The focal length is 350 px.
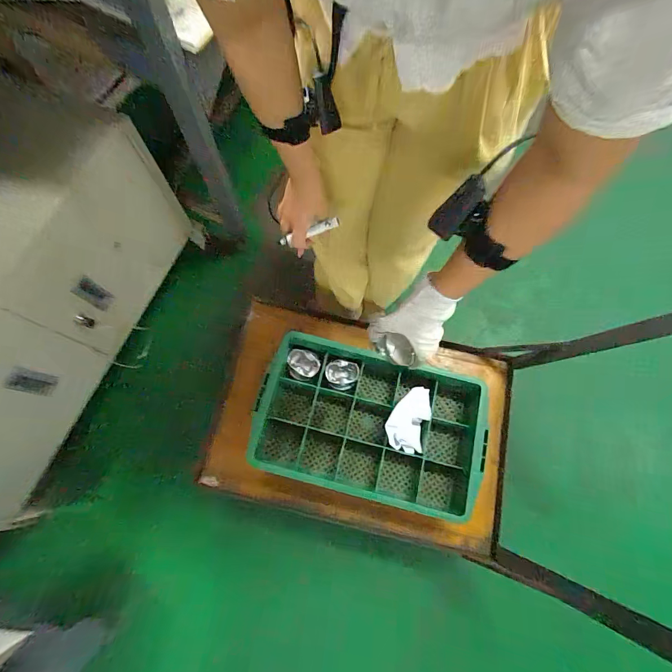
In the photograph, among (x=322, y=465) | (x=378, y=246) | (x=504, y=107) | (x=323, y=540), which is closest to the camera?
(x=504, y=107)

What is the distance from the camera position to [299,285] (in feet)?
3.62

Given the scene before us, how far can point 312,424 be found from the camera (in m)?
0.90

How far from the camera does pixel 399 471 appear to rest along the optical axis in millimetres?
858

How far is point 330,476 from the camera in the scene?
85.6 centimetres

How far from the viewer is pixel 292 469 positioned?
0.85 metres

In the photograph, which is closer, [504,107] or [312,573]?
[504,107]

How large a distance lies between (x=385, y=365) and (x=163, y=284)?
0.72 m

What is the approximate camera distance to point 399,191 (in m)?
0.64

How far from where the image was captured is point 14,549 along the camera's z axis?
2.661ft

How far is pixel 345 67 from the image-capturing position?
0.43 m

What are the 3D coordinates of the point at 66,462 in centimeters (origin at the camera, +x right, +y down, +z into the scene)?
(-70.6, 33.0, 92.6)

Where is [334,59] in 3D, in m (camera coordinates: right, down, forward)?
(-0.002, -0.347, 0.444)

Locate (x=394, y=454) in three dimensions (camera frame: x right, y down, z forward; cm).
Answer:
(14.5, 29.4, 88.0)

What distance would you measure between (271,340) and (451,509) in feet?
2.16

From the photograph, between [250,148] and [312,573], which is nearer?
[250,148]

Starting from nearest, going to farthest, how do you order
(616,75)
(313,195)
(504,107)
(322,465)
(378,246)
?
(616,75) < (504,107) < (313,195) < (378,246) < (322,465)

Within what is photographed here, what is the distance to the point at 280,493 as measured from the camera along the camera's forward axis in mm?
1009

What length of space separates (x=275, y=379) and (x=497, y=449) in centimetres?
59.3

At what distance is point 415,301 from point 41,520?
104.7cm

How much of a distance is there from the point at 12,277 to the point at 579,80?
88.2 centimetres

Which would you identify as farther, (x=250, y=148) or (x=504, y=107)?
(x=250, y=148)

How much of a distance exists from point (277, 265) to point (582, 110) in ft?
3.01
